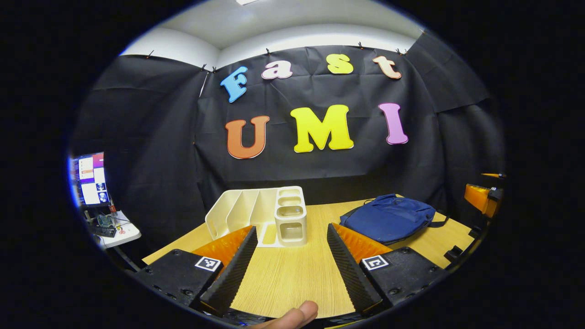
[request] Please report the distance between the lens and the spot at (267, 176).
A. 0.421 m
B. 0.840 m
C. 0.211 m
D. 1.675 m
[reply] B. 0.840 m
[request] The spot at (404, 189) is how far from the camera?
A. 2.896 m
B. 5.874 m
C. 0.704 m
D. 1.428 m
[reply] C. 0.704 m
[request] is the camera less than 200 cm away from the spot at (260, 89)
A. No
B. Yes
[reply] B. Yes
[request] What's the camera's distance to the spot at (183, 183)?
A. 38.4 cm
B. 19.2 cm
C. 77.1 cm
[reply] C. 77.1 cm
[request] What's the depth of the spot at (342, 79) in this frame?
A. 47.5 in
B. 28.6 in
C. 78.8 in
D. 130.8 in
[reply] B. 28.6 in
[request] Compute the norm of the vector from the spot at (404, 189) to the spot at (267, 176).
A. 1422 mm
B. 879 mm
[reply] B. 879 mm
